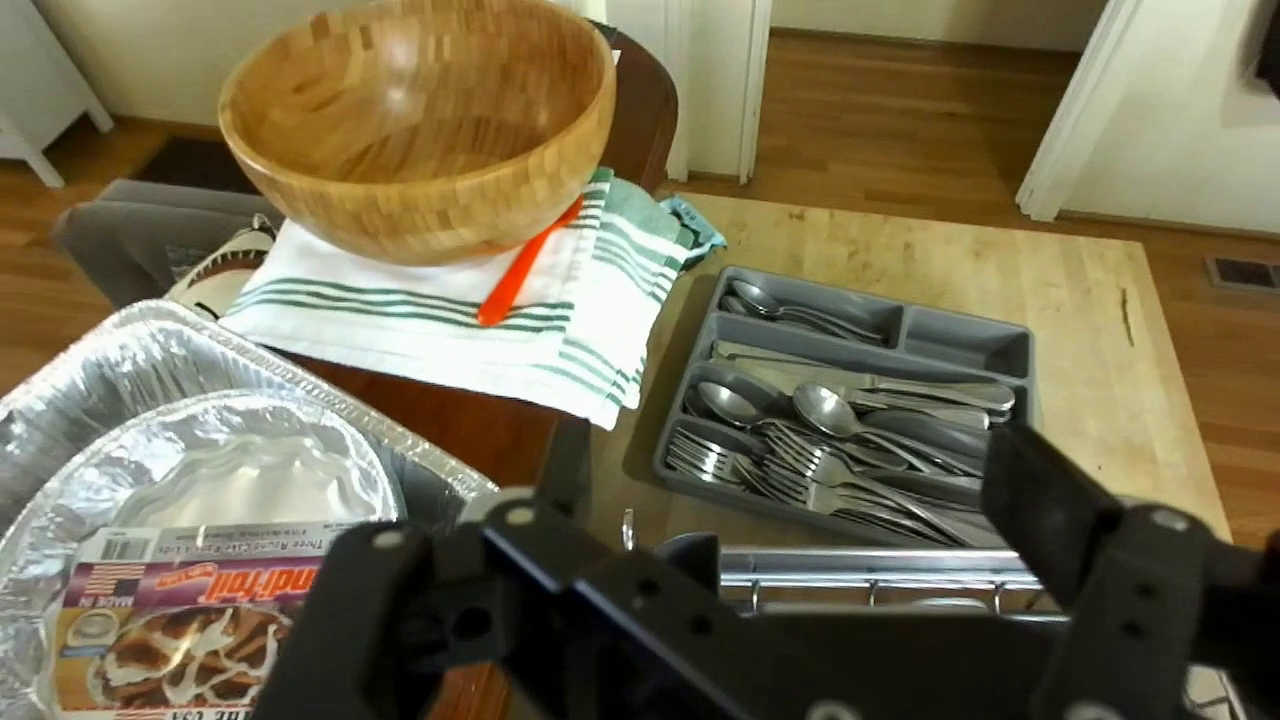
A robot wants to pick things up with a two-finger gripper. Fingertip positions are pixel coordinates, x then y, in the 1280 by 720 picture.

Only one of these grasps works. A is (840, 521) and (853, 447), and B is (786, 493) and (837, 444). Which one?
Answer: B

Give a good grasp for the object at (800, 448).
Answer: [[796, 506], [810, 424]]

